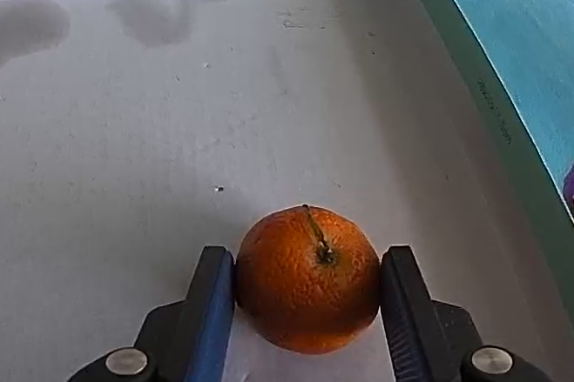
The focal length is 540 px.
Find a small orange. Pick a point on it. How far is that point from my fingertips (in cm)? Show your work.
Where the fingertips would meet: at (306, 272), depth ≈ 12.9 cm
Small orange: at (307, 278), depth ≈ 11.4 cm
Forward = object depth - fingertip depth = 11.4 - 12.9 = -1.5 cm
Right of the fingertips ≈ 0.0 cm
Down from the fingertips ≈ -0.3 cm
Distance = √(forward² + right² + down²) = √((-1.5)² + 0.0² + (-0.3)²) = 1.5 cm
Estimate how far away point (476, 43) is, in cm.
17.7
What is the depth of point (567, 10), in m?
0.241
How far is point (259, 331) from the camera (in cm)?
12.4
